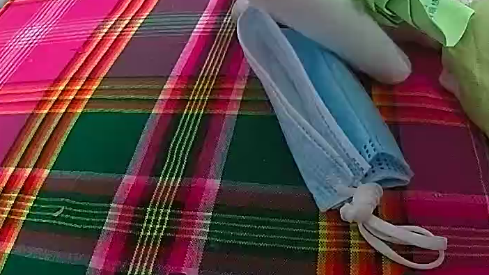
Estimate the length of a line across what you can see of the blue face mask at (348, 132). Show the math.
Real size ≈ 3.4 cm
Endpoints: (295, 162), (380, 116)
Apparent size = √((380 - 295)² + (162 - 116)²) = 97 px
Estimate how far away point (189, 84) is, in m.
0.196
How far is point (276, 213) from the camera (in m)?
0.147
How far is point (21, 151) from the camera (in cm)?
16.9
